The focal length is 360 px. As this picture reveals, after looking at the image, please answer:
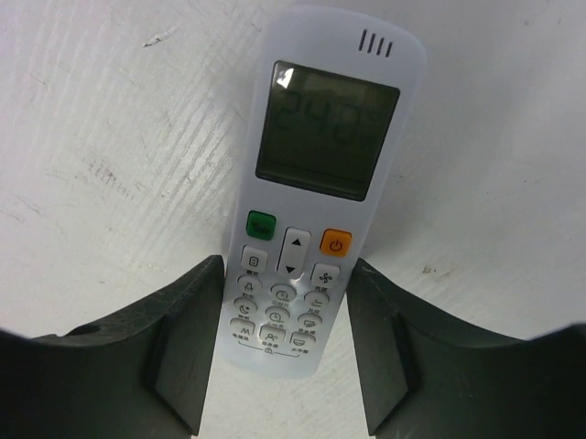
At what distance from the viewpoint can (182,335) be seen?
3.60 inches

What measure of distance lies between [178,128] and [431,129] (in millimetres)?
91

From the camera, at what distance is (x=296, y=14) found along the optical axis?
0.318 ft

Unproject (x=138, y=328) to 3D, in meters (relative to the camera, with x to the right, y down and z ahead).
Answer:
(-0.031, 0.023, 0.073)

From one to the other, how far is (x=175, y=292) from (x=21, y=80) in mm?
96

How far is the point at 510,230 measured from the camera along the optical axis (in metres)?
0.144

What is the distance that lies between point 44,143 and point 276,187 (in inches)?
3.65

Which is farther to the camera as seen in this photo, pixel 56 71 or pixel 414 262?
pixel 414 262

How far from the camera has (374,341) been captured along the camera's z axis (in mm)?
101

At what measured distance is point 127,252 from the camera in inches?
6.20

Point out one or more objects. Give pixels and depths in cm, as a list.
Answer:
- white air-conditioner remote (320, 165): 11.3 cm

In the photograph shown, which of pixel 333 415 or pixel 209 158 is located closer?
pixel 209 158

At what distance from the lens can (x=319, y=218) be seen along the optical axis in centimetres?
12.1

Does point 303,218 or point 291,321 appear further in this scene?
point 291,321

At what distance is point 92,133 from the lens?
0.436 feet

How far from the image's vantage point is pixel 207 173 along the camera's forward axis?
138 millimetres

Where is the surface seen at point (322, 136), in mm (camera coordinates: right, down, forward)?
(10, -25, 109)

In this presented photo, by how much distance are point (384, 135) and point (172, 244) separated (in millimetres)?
98
